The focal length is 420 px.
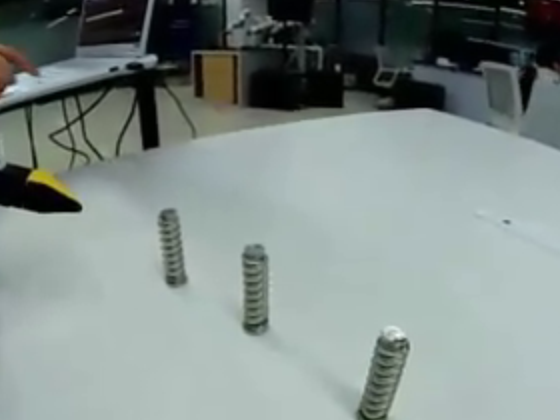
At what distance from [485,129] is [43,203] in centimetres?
98.7

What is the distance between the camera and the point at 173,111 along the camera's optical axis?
15.691ft

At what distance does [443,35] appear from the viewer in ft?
14.646

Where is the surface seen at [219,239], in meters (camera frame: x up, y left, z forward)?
(-0.026, 0.055, 0.378)

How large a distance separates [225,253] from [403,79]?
486.5cm

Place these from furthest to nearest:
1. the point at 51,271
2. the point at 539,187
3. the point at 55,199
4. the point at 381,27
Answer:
the point at 381,27
the point at 539,187
the point at 51,271
the point at 55,199

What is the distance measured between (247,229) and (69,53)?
5337mm

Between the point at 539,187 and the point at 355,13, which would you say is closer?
the point at 539,187

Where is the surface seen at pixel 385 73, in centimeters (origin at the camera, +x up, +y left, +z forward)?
(172.6, -130.6, 499.1)

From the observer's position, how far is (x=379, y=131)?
0.811 metres

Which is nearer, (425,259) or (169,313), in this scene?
(169,313)

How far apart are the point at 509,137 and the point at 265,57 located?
437.5 cm

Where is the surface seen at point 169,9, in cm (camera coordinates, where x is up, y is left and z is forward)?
(284.2, 145.2, 529.0)

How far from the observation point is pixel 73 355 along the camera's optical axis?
23.1 centimetres

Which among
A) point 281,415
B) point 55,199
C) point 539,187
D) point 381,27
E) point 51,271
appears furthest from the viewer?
point 381,27

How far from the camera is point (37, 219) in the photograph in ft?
1.391

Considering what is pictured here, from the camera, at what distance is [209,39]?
5.517 m

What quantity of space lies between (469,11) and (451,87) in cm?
101.3

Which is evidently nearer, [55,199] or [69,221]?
[55,199]

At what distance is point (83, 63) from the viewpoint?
0.627m

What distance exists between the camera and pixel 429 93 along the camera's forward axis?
4.528 metres

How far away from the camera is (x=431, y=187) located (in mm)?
527

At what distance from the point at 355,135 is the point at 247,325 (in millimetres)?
577
